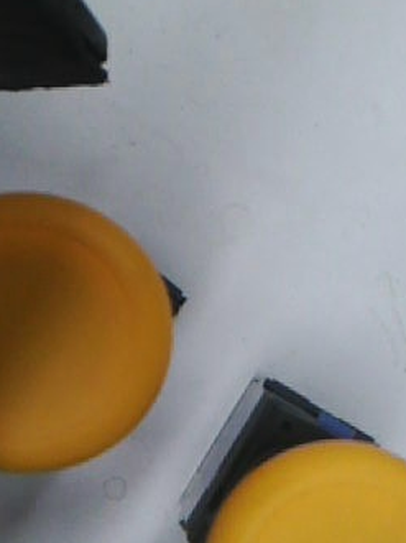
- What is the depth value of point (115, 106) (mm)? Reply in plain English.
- 187 mm.
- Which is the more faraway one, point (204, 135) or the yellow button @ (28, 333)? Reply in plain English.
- Probably point (204, 135).
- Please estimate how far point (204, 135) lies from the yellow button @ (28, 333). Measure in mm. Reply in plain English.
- Estimated: 91 mm.
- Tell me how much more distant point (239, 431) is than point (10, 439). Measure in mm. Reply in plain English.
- It's 56 mm farther away.
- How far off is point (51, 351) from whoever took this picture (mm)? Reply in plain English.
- Close to 110 mm.
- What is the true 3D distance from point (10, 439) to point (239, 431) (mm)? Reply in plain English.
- They're about 66 mm apart.
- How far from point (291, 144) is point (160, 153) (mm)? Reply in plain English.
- I get 31 mm.
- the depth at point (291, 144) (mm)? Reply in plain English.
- It's roughly 190 mm from the lens.
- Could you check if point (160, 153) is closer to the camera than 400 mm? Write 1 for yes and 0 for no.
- 1
